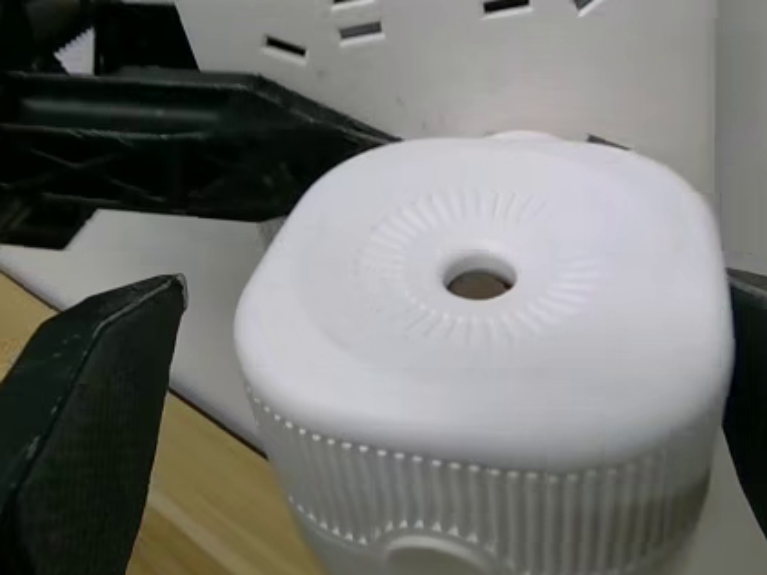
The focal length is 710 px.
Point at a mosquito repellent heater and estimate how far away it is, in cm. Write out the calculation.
Position in the image: (491, 330)
Endpoints: (235, 330), (716, 431)
Span in pixels = √((716 − 235)² + (431 − 330)²) = 491 px
Physical span ≈ 5.4 cm
Depth = focal length × physical span ÷ span in pixels = 710 × 5.4 ÷ 491 = 7.8 cm
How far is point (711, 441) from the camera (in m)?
0.075
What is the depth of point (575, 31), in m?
0.114
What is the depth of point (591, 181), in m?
0.097
